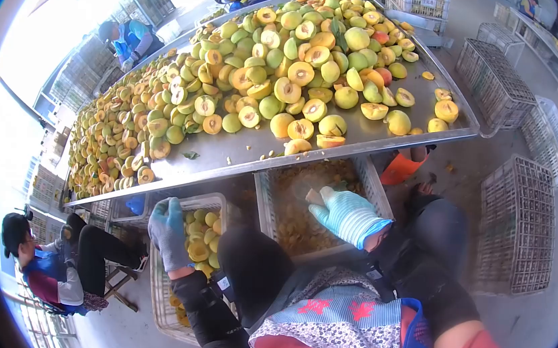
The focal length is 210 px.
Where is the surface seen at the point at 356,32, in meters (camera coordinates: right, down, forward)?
(0.197, -0.376, 0.418)

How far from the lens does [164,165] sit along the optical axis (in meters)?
0.603

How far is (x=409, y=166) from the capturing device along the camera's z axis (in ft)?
1.821

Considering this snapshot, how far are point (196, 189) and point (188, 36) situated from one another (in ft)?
3.379

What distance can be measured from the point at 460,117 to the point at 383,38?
0.344 m

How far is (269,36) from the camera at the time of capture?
0.468m

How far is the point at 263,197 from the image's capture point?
0.610 metres

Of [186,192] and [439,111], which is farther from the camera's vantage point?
[186,192]

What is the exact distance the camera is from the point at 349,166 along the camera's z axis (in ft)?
2.558

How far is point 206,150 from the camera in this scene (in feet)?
1.833

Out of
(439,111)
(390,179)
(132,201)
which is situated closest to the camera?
(439,111)

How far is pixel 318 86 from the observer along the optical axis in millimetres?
490

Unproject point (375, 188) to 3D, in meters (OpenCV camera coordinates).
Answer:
(0.260, 0.039, 0.510)

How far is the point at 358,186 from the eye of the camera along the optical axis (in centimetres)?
69.3

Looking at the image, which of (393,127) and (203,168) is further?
(203,168)

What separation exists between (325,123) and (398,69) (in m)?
0.291

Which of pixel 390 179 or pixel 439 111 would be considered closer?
pixel 439 111

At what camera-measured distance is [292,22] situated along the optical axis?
456 millimetres

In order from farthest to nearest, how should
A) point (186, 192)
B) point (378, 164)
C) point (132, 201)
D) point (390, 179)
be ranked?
point (186, 192)
point (132, 201)
point (390, 179)
point (378, 164)

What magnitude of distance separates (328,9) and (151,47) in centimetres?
162.7

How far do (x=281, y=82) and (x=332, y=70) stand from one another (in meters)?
0.125

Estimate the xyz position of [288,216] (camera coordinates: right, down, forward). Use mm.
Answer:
(30, 137, 654)

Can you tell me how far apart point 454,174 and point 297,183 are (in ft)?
2.284
